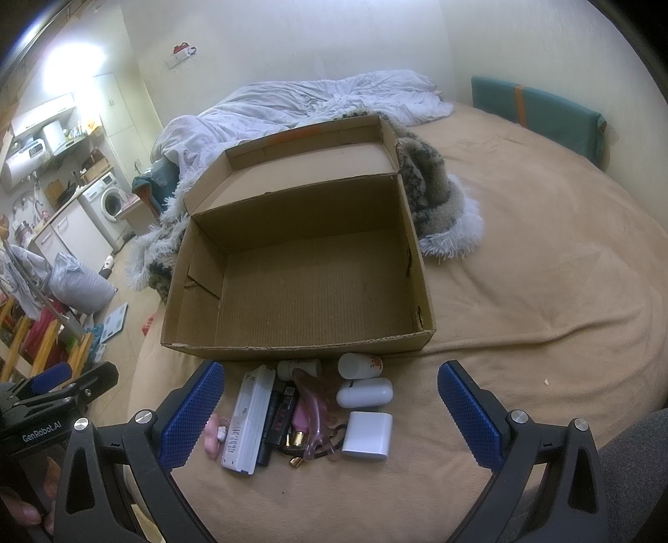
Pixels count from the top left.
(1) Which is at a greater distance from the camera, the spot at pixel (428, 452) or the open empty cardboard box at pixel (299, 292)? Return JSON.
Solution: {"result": "open empty cardboard box at pixel (299, 292)"}
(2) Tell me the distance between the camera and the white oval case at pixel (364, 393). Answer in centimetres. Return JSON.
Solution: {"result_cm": 23.0}
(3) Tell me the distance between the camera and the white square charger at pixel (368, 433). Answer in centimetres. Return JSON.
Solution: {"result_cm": 20.6}
